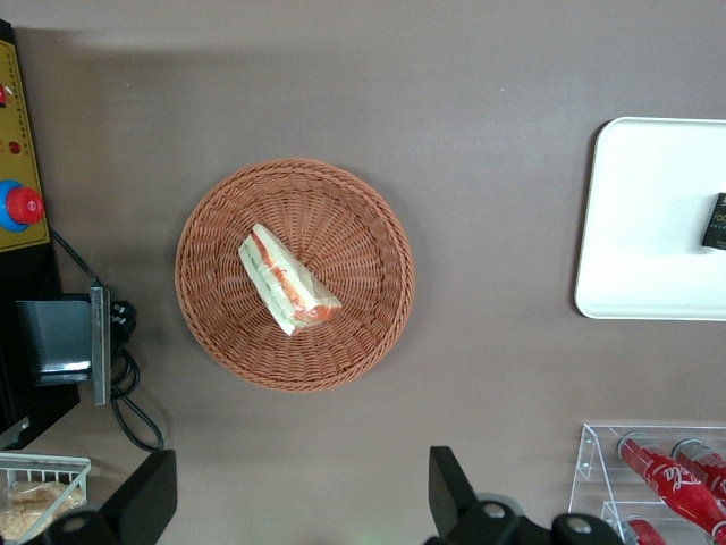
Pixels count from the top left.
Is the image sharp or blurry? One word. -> Sharp
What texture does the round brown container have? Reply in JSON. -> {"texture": "woven"}
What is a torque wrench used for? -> Tightening bolts to a set torque
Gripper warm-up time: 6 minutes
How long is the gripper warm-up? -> The gripper warm-up takes 6 minutes.
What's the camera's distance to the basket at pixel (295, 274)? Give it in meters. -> 0.495
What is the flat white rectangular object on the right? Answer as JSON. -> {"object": "tray"}
